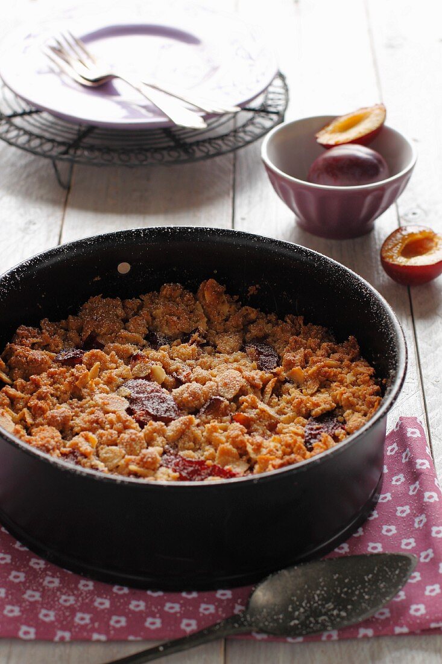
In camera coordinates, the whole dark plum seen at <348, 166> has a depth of 804 millimeters.
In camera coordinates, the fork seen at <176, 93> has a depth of 842 millimeters.
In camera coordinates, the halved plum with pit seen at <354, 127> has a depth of 848 millimeters.
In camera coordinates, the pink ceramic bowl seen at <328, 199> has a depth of 806 millimeters.
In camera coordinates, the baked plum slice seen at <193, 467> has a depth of 617 millimeters.
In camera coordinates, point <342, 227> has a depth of 830 millimeters.
